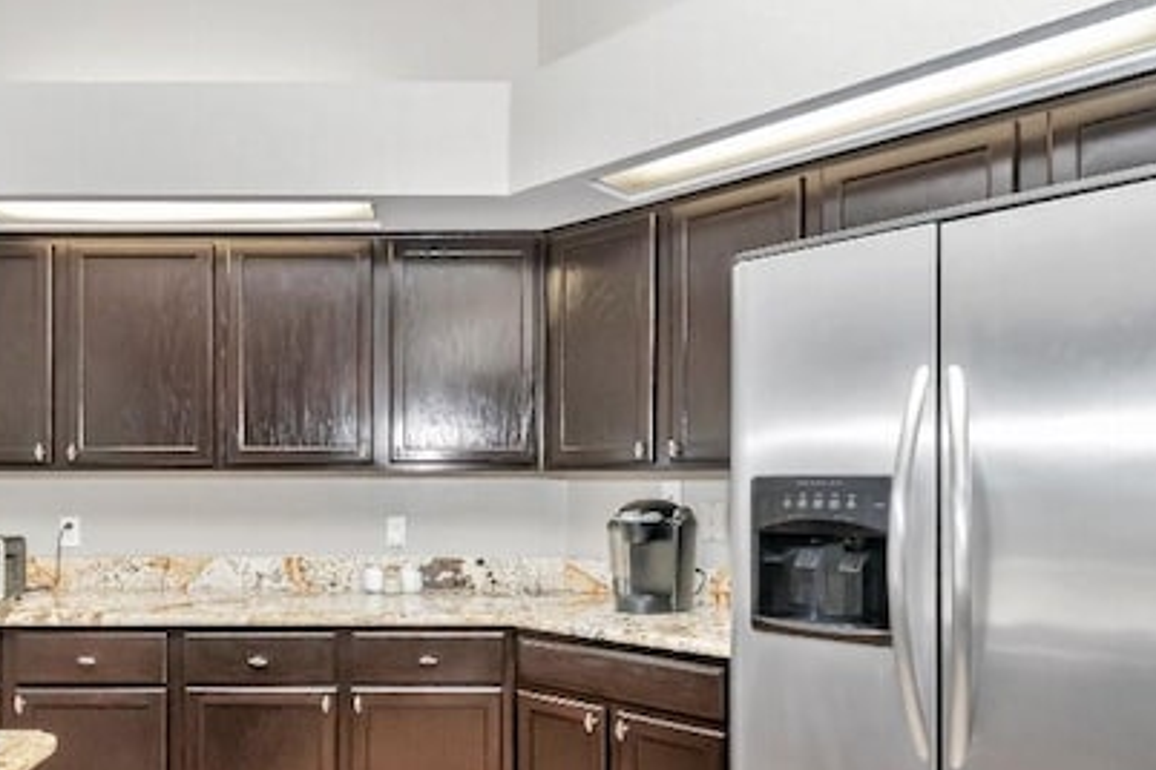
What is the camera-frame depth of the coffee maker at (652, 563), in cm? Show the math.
Opposite edges: (652, 498), (652, 614)
True size across the view: about 35.6 cm
Size in the image = 614 - 498 = 116 px
Focal length: about 1090 px
Distance from the camera = focal length * true size / size in the image = 1090 * 35.6 / 116 = 334.5 cm
